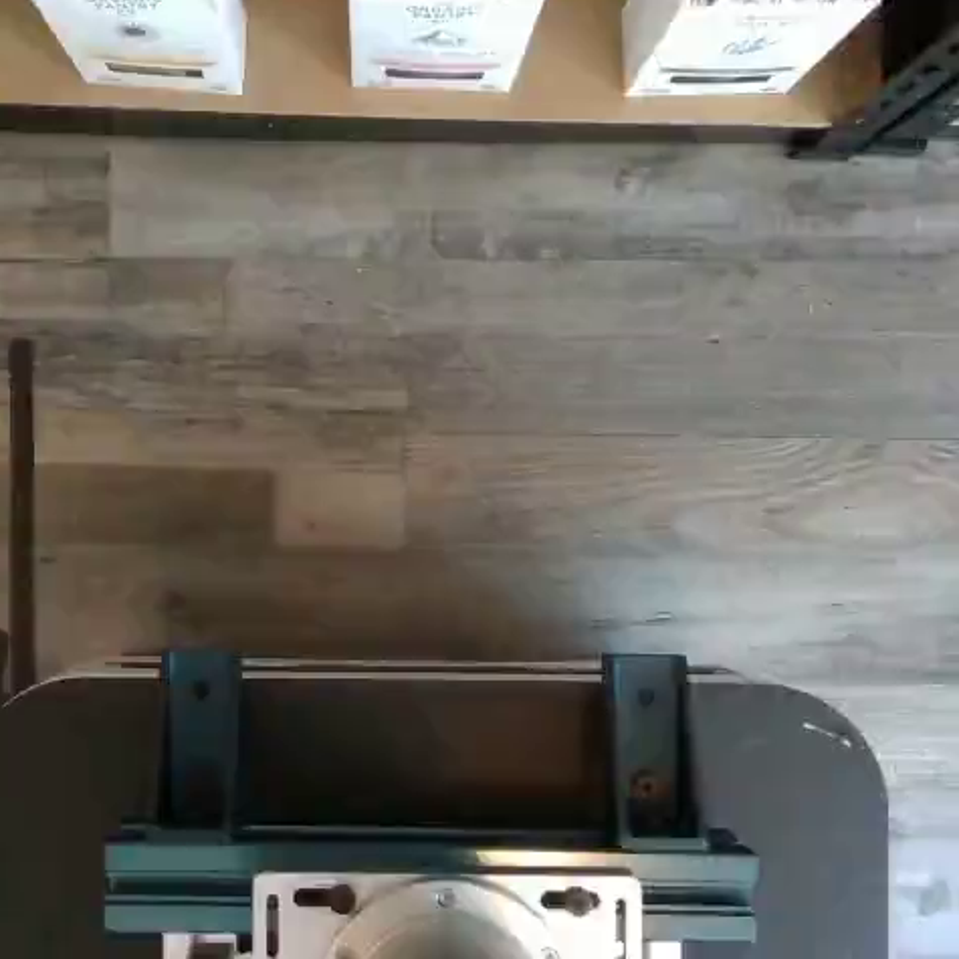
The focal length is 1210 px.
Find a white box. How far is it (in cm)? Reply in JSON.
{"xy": [693, 41], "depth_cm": 79.7}
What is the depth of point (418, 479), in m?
0.990
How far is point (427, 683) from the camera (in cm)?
66.6
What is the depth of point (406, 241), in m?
0.993
